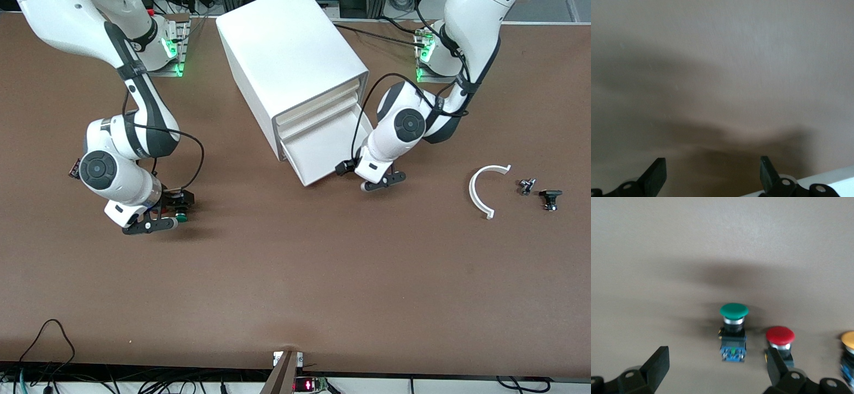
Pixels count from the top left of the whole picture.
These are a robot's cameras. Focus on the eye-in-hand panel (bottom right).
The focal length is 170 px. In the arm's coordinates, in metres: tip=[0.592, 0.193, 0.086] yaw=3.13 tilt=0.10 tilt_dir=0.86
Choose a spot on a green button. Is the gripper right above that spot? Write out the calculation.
Green button: at (733, 333)
Going straight down, the gripper lands at: (725, 325)
Offset right in the picture ≈ 0.010 m
Offset up in the picture ≈ -0.012 m
Picture right, in the arm's axes = (cos(yaw), sin(yaw)) = (cos(3.13), sin(3.13)) = (-1.000, 0.012)
Picture up, in the arm's axes = (-sin(yaw), cos(yaw)) = (-0.012, -1.000)
Move = offset right × picture right + offset up × picture up = 0.010 × (-1.000, 0.012) + (-0.012) × (-0.012, -1.000) = (-0.010, 0.012) m
New position = tip + move = (0.592, 0.193) + (-0.010, 0.012) = (0.582, 0.205) m
Length of the move = √((-0.010)² + 0.012²) = 0.016 m
Lined up (within 0.02 m)? 0.016 < 0.02, so yes
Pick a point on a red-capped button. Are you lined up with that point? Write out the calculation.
Red-capped button: at (780, 341)
Going straight down, the gripper lands at: (725, 325)
Offset right in the picture ≈ 0.072 m
Offset up in the picture ≈ -0.020 m
Picture right, in the arm's axes = (cos(yaw), sin(yaw)) = (cos(3.13), sin(3.13)) = (-1.000, 0.012)
Picture up, in the arm's axes = (-sin(yaw), cos(yaw)) = (-0.012, -1.000)
Move = offset right × picture right + offset up × picture up = 0.072 × (-1.000, 0.012) + (-0.020) × (-0.012, -1.000) = (-0.072, 0.021) m
New position = tip + move = (0.592, 0.193) + (-0.072, 0.021) = (0.520, 0.214) m
Length of the move = √((-0.072)² + 0.021²) = 0.075 m
Lined up (within 0.02 m)? 0.075 ≥ 0.02, so no
